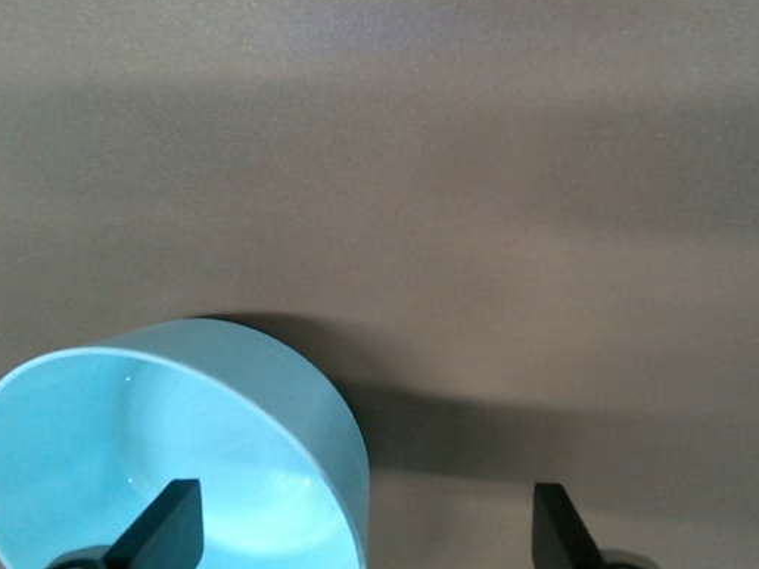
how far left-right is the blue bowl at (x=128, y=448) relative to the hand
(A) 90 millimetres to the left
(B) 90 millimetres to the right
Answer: A
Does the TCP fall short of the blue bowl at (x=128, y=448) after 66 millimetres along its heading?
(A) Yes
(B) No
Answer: B
